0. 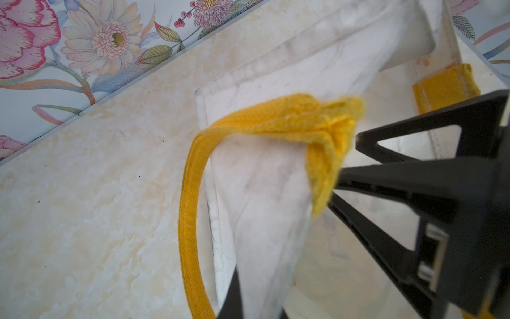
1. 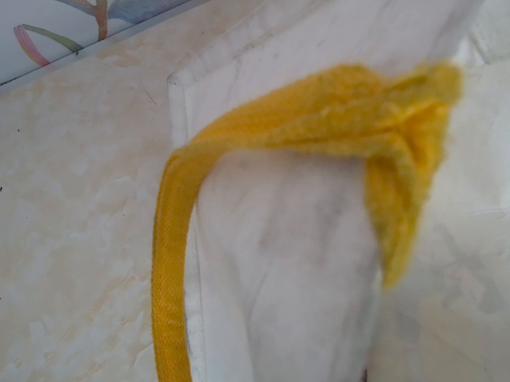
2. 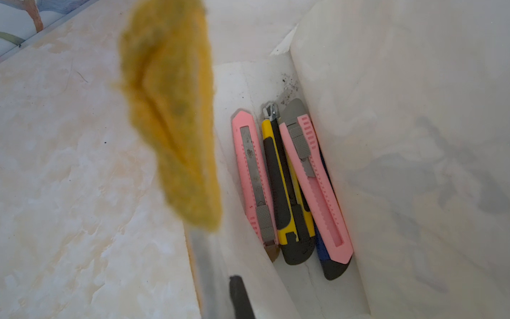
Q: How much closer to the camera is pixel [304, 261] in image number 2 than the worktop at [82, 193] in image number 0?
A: 56 mm.
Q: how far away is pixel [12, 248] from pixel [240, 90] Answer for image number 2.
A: About 317 mm.
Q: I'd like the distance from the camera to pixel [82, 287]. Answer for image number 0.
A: About 290 mm.
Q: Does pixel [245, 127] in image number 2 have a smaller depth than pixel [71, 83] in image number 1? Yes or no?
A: Yes.
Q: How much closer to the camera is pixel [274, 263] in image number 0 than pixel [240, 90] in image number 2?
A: 206 mm.
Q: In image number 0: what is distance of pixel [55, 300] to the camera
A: About 286 mm.
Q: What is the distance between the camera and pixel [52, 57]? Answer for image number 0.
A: About 262 mm.
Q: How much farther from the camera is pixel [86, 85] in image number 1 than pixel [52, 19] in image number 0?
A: 136 mm.
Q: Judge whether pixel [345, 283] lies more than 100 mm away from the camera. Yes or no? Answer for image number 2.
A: Yes.
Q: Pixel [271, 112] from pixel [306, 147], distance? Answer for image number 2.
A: About 53 mm.
